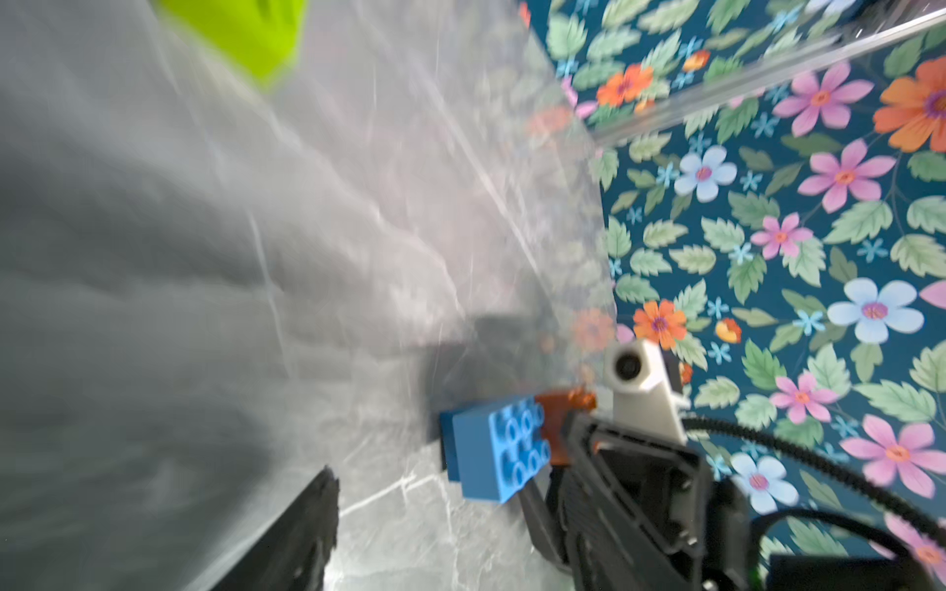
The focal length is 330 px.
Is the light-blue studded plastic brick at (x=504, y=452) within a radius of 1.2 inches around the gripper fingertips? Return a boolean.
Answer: false
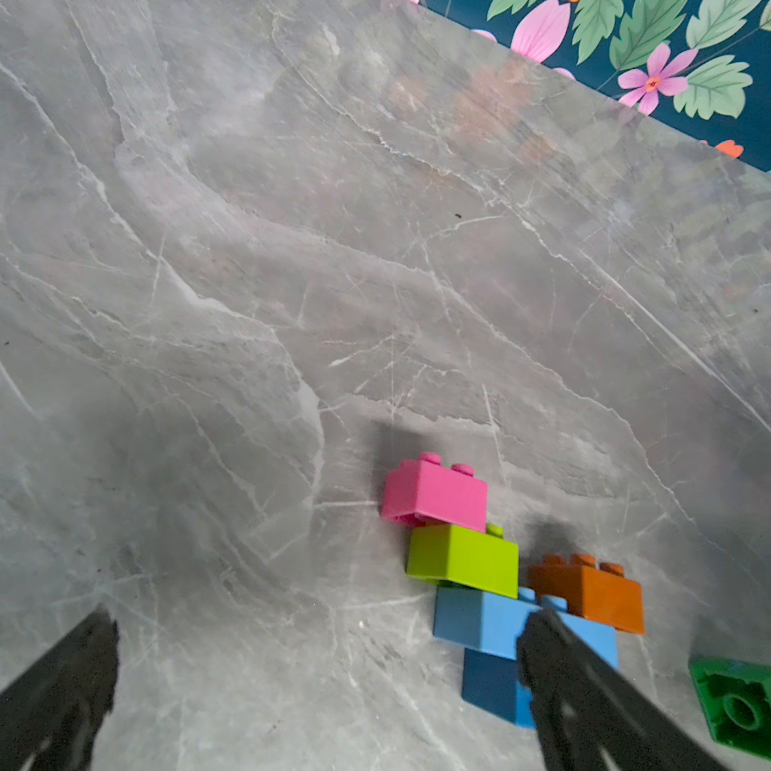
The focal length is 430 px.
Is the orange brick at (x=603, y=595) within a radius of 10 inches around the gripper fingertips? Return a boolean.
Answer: true
